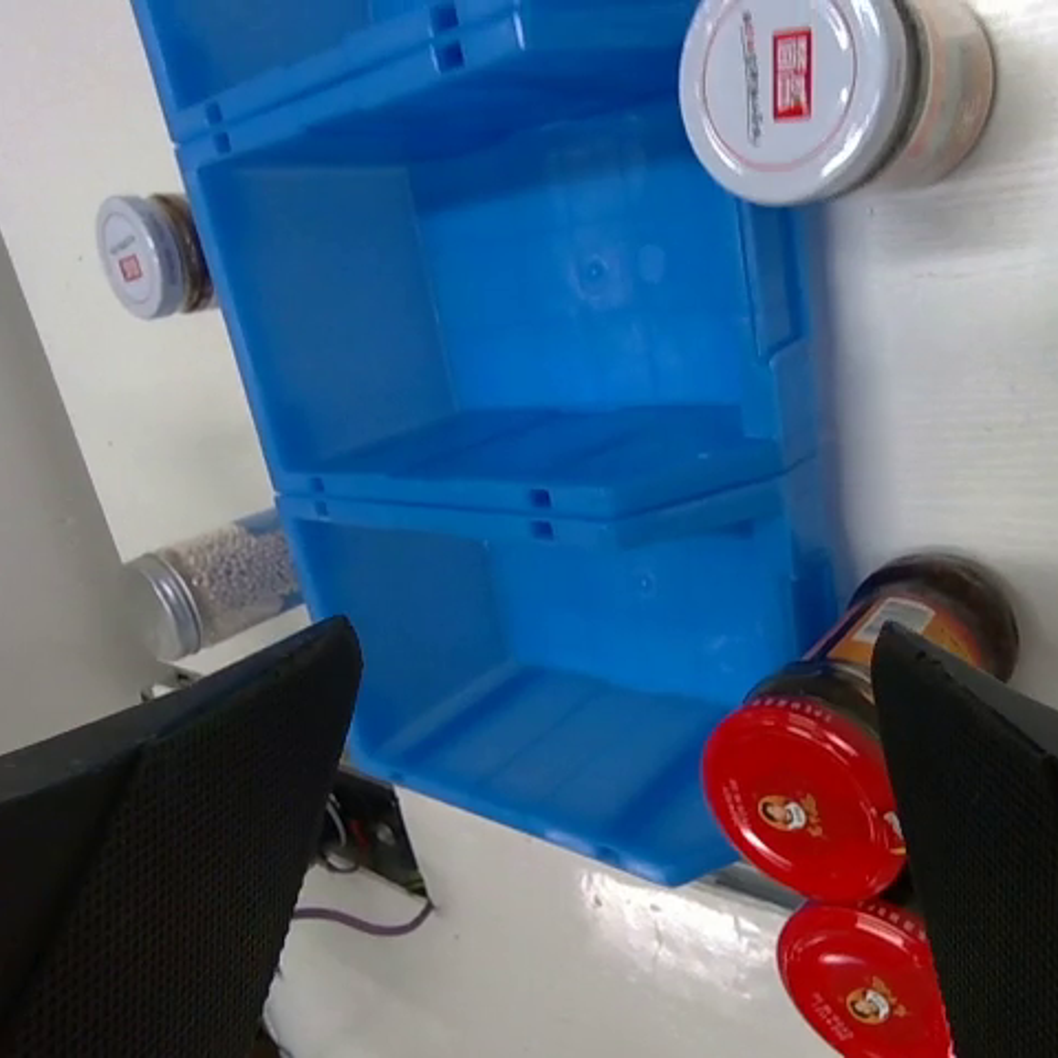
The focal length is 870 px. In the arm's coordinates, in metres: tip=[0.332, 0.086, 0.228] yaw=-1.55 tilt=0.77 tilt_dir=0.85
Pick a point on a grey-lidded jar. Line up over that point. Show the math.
Grey-lidded jar: at (148, 241)
Spot straight below the gripper: (984, 400)
Gap right in the image ≈ -0.382 m
Gap up in the image ≈ 0.045 m
Image right, in the arm's axes = (cos(yaw), sin(yaw)) = (cos(-1.55), sin(-1.55)) = (0.021, -1.000)
Image up, in the arm's axes = (-sin(yaw), cos(yaw)) = (1.000, 0.021)
Move = gap right × image right + gap up × image up = -0.382 × (0.021, -1.000) + 0.045 × (1.000, 0.021) = (0.037, 0.383) m
Goal = tip + move = (0.332, 0.086) + (0.037, 0.383) = (0.369, 0.469) m
Distance to move = √(0.037² + 0.383²) = 0.385 m
Lined up to begin with (within 0.02 m)? 0.385 ≥ 0.02, so no
